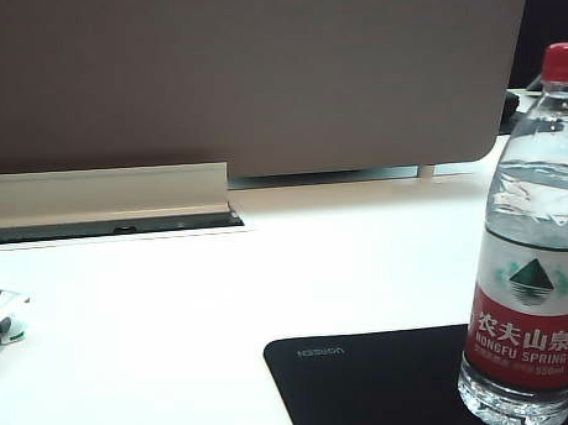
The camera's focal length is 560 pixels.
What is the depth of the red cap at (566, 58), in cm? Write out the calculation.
Real span ≈ 1.9 cm
Edges: (566, 42), (566, 82)
Span in pixels = 82 - 42 = 40 px
Depth = focal length * real span / span in pixels = 560 * 1.9 / 40 = 26.6 cm
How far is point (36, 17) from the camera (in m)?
0.648
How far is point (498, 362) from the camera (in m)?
0.329
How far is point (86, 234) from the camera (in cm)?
65.1
